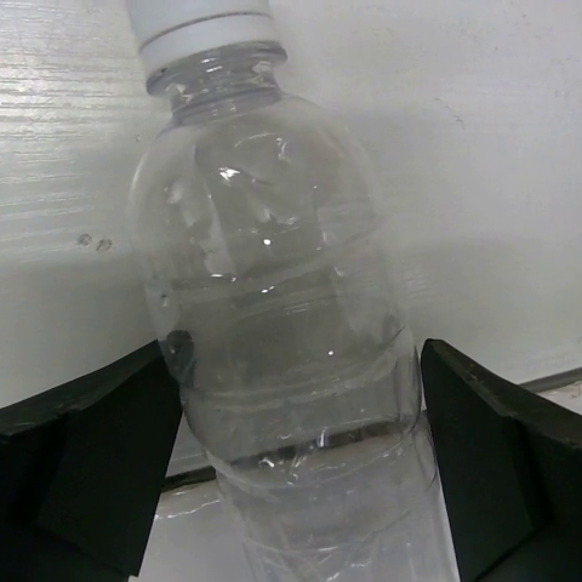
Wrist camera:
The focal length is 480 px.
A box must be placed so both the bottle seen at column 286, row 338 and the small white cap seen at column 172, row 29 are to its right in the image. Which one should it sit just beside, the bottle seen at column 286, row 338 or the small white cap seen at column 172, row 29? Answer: the small white cap
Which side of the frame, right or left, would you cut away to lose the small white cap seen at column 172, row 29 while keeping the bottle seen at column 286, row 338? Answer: left
